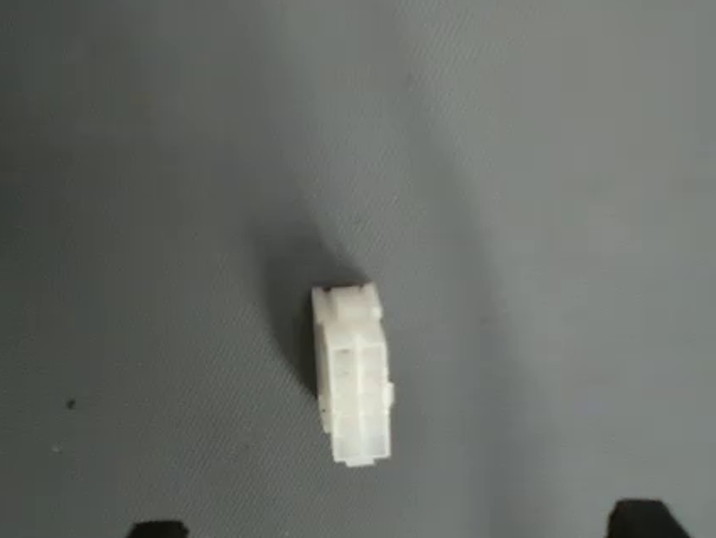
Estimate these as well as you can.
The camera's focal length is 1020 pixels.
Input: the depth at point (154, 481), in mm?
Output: 199 millimetres
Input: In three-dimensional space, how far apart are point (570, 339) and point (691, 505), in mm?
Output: 48 millimetres
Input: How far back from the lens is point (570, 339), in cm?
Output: 19.9 centimetres
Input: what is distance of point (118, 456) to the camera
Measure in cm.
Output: 19.7 centimetres
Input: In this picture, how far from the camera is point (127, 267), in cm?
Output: 18.5 centimetres
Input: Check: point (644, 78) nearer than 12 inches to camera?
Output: yes
